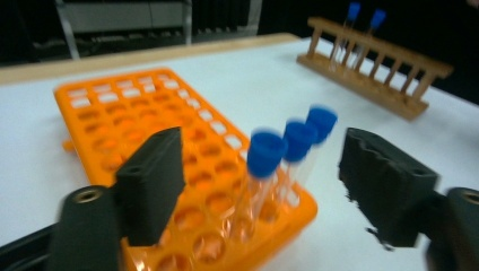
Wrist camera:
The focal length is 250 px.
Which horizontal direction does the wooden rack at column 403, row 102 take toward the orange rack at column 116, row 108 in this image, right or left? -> Left
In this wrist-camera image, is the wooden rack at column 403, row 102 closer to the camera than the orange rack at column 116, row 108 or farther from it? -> Farther
